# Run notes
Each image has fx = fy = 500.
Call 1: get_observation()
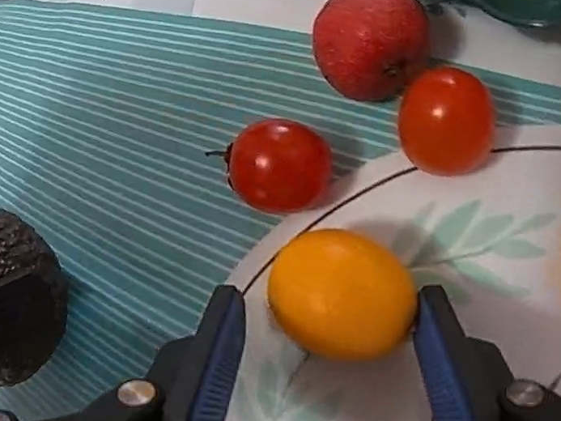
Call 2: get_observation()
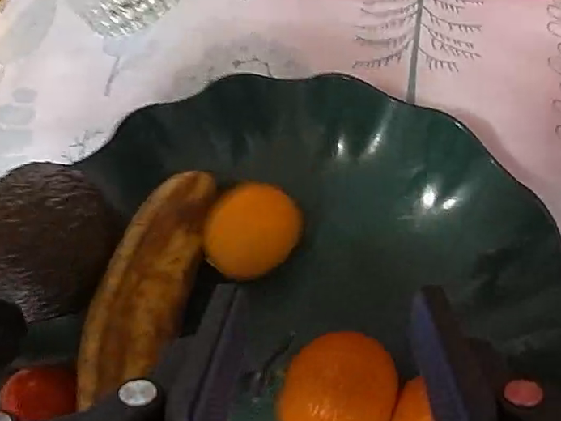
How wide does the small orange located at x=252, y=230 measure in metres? 0.034
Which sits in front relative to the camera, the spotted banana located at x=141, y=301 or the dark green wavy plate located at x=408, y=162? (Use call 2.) spotted banana
